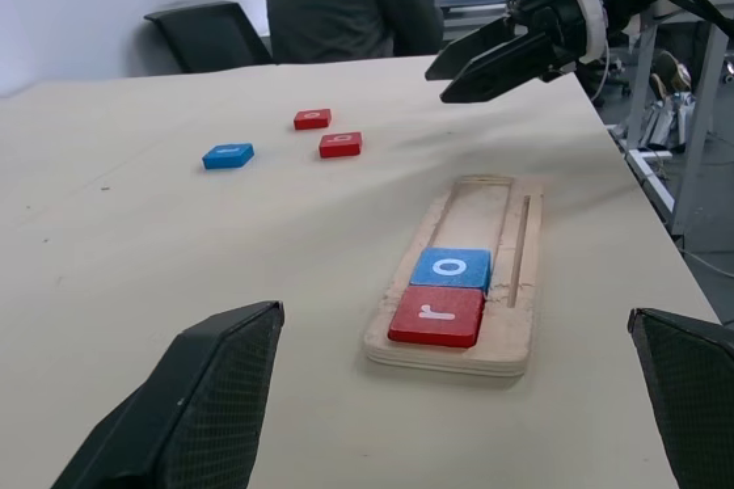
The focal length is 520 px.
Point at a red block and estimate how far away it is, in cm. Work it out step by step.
Location: (438, 316)
Opposite edges: (397, 311), (480, 319)
Apparent size = sqrt((480 - 397)^2 + (319 - 311)^2) = 83 px
Physical size ≈ 3.1 cm
Depth = focal length * physical size / apparent size = 520 * 3.1 / 83 = 19.4 cm
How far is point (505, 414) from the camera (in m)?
0.167
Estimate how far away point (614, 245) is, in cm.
25.1
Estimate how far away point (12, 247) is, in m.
0.314
